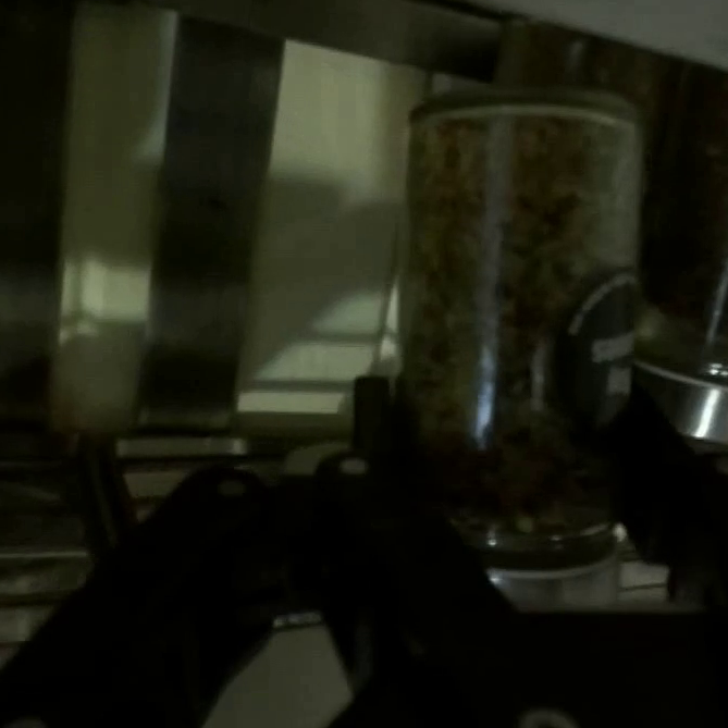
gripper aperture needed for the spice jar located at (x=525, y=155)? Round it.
4 cm.
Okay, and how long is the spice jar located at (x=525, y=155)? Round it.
8 cm.
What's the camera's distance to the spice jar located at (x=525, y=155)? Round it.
13 cm.
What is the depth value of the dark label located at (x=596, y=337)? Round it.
14 cm.
